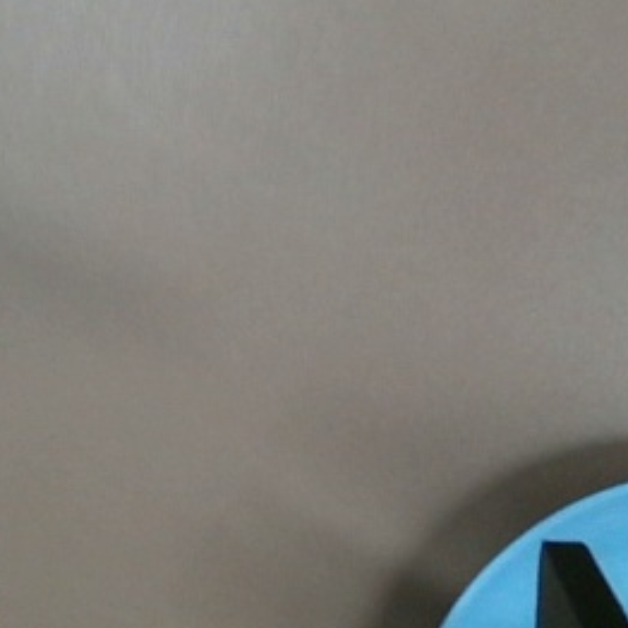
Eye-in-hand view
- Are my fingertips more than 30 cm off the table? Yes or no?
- no
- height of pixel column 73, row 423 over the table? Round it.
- 0 cm
